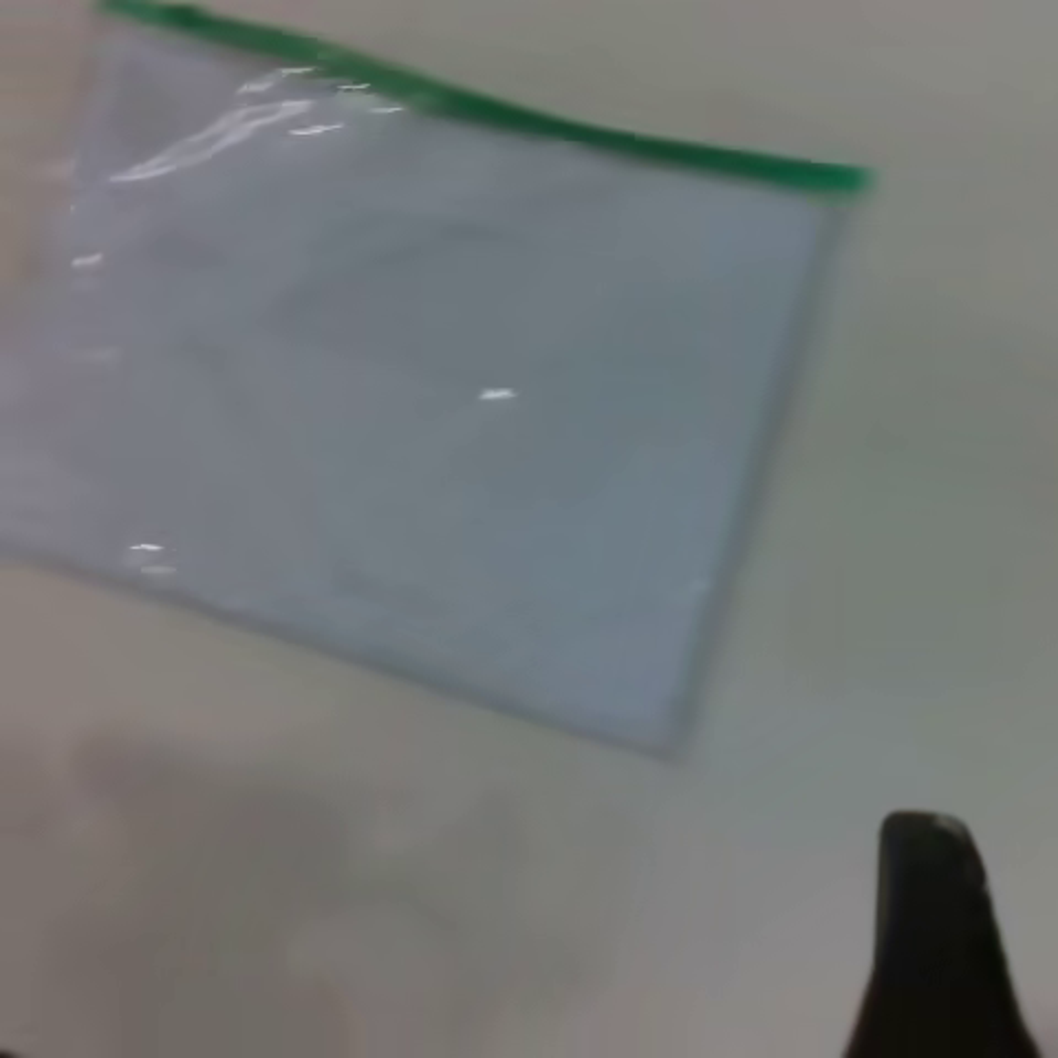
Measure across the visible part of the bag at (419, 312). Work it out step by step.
Actual size ≈ 23.0 cm
Edges: (322, 649), (482, 94)
Apparent size = sqrt((482 - 322)^2 + (649 - 94)^2) = 578 px
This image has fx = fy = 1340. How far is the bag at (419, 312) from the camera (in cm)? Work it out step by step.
Depth = focal length * actual size / apparent size = 1340 * 23.0 / 578 = 53.3 cm
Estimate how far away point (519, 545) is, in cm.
48.3
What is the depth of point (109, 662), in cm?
49.3
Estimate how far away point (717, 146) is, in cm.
53.2
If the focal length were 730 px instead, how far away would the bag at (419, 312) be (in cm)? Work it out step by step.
Depth = focal length * actual size / apparent size = 730 * 23.0 / 578 = 29.0 cm
